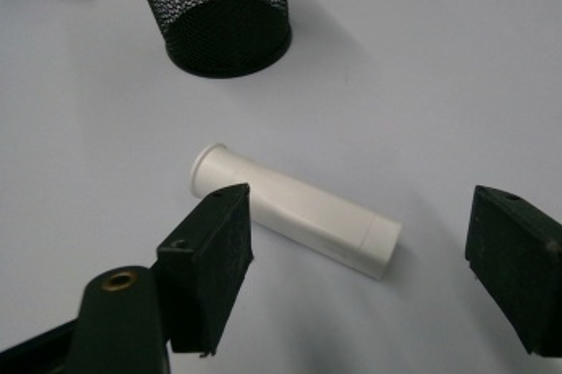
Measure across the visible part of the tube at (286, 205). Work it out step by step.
Actual size ~ 9.0 cm
Opposite edges: (194, 164), (391, 252)
Size in the image = sqrt((391 - 194)**2 + (252 - 164)**2) = 216 px
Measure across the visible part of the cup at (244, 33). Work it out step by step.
Actual size ~ 7.7 cm
Opposite edges: (161, 33), (290, 33)
Size in the image = 290 - 161 = 129 px
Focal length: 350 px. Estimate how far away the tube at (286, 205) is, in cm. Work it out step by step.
Depth = focal length * actual size / size in the image = 350 * 9.0 / 216 = 14.6 cm
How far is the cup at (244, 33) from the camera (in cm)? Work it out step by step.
Depth = focal length * actual size / size in the image = 350 * 7.7 / 129 = 20.9 cm
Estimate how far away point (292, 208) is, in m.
0.138
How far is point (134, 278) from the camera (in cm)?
6.4
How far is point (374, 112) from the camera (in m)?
0.198
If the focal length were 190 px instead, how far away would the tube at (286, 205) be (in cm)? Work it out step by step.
Depth = focal length * actual size / size in the image = 190 * 9.0 / 216 = 7.9 cm
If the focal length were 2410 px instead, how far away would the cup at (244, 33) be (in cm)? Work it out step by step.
Depth = focal length * actual size / size in the image = 2410 * 7.7 / 129 = 143.9 cm
